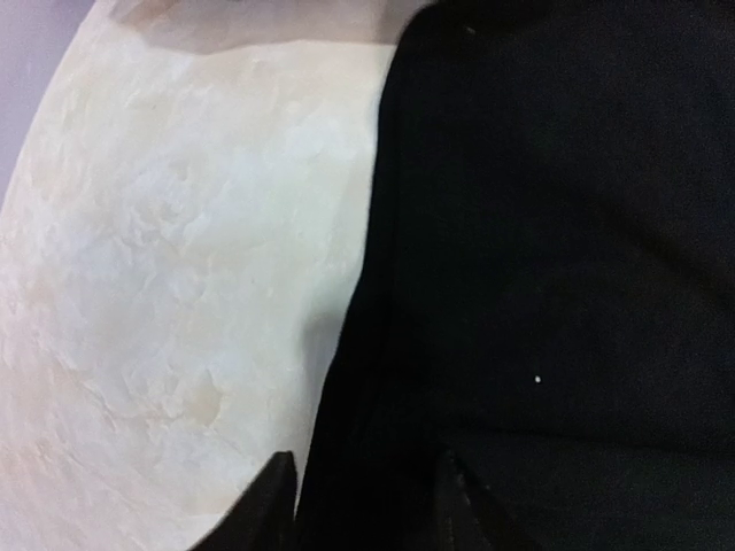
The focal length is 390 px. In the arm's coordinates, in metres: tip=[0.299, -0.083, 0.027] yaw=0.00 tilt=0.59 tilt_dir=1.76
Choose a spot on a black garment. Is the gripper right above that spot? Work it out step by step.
Black garment: pixel (540, 330)
Where the gripper would land: (375, 445)
Offset right in the image ~ 0.052 m
Offset up in the image ~ 0.036 m
Image right, in the arm's axes = (cos(yaw), sin(yaw)) = (cos(0.00), sin(0.00)) = (1.000, 0.000)
Image up, in the arm's axes = (-sin(yaw), cos(yaw)) = (0.000, 1.000)
Move = offset right * image right + offset up * image up = 0.052 * (1.000, 0.000) + 0.036 * (0.000, 1.000) = (0.052, 0.036) m
New position = tip + move = (0.299, -0.083) + (0.052, 0.036) = (0.351, -0.047) m
Length of the move = sqrt(0.052**2 + 0.036**2) = 0.063 m
Lined up (within 0.02 m)? 0.063 >= 0.02, so no
